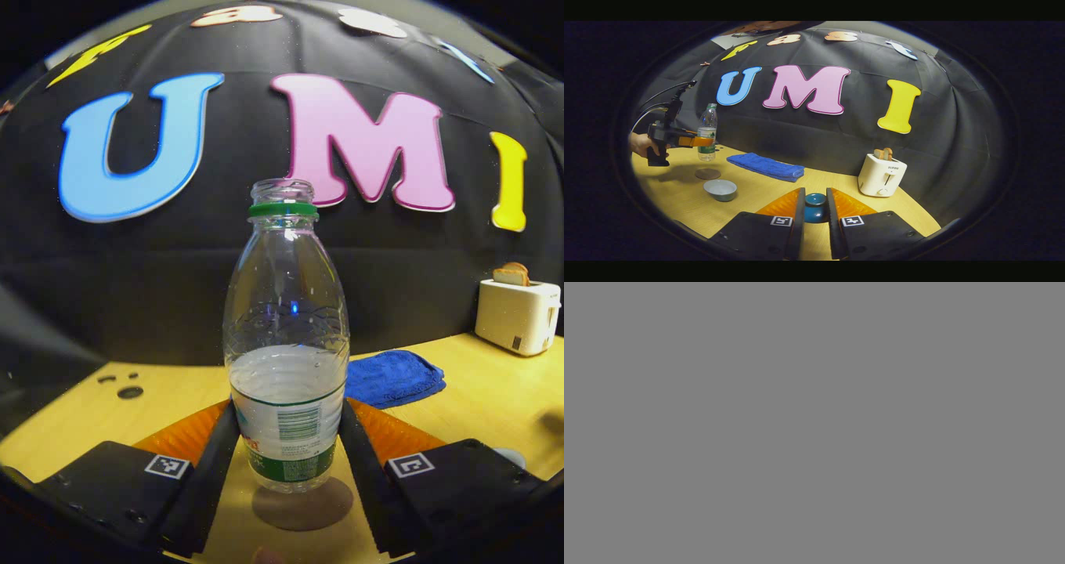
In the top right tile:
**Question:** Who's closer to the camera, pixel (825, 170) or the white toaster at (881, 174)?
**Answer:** The white toaster at (881, 174).

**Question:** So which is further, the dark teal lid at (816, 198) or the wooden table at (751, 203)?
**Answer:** The wooden table is deeper.

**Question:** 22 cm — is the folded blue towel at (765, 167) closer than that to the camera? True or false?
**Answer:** False.

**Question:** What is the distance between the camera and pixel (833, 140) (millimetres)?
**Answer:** Approximately 538 mm.

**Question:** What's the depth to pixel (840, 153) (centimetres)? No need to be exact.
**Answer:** The camera is 54 cm from pixel (840, 153).

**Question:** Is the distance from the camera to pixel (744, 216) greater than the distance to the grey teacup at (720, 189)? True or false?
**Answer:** False.

